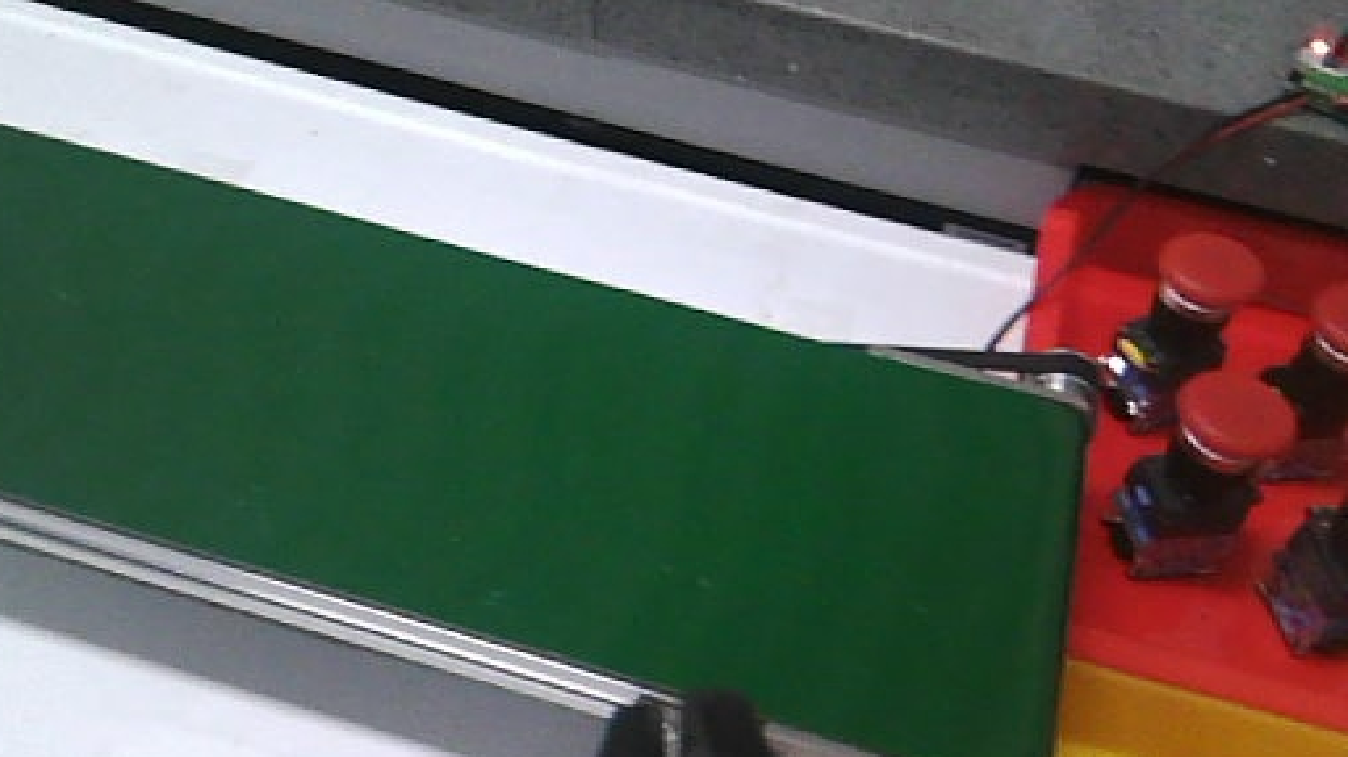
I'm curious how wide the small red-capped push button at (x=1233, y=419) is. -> 3.6 cm
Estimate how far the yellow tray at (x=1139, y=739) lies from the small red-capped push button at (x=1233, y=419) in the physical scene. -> 10.8 cm
